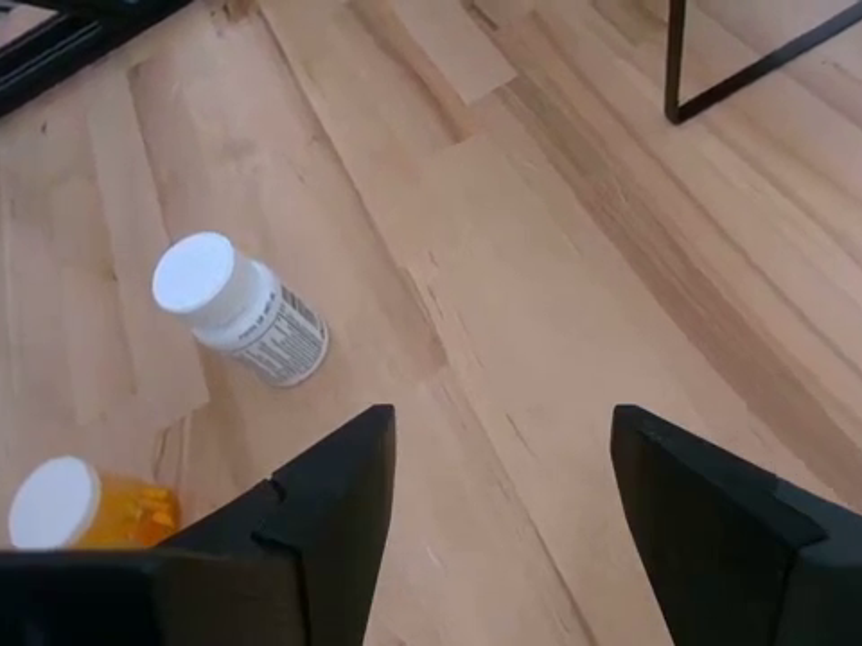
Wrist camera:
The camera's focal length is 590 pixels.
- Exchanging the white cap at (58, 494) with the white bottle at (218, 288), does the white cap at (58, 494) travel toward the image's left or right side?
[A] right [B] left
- [A]
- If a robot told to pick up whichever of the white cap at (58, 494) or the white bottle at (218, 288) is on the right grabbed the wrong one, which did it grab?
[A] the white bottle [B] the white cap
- [B]
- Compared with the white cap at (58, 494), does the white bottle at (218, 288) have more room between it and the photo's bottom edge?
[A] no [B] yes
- [B]
